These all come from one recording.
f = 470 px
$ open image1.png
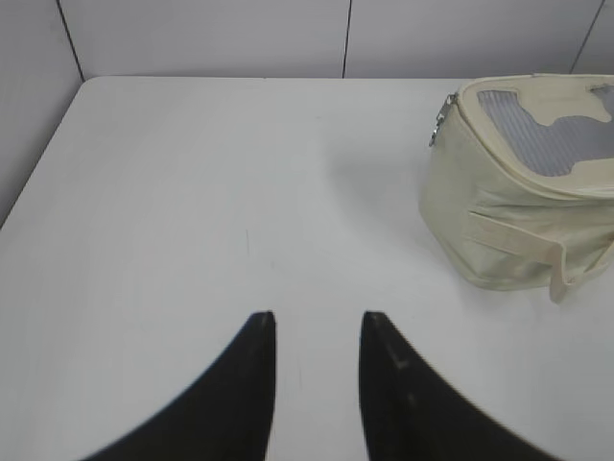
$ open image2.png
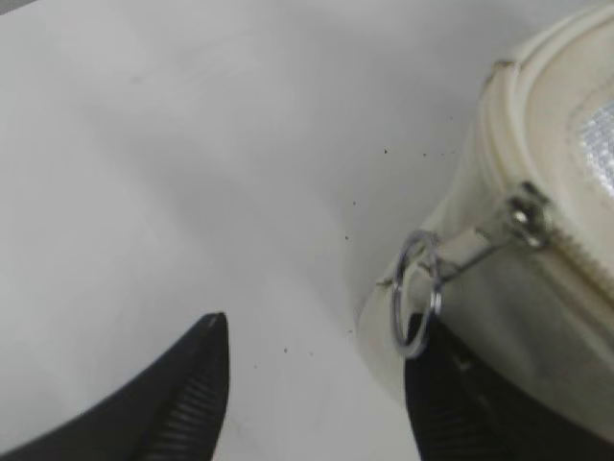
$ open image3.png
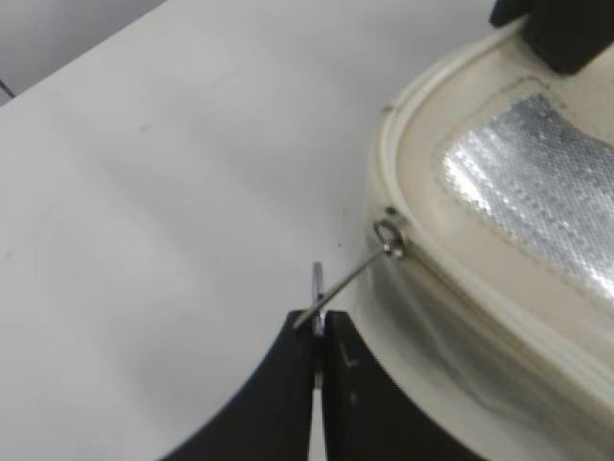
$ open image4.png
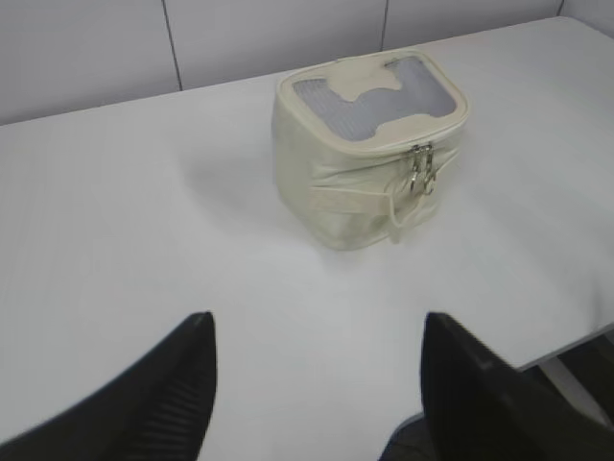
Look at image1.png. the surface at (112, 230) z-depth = 19 in
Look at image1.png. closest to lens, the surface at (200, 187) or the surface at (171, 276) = the surface at (171, 276)
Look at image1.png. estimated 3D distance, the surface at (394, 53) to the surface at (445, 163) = 15 in
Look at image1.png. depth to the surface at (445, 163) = 17 in
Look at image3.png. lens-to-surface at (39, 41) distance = 14 in
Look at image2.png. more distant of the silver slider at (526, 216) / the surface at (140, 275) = the surface at (140, 275)
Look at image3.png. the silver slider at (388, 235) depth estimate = 4 in
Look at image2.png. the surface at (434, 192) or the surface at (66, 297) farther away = the surface at (434, 192)
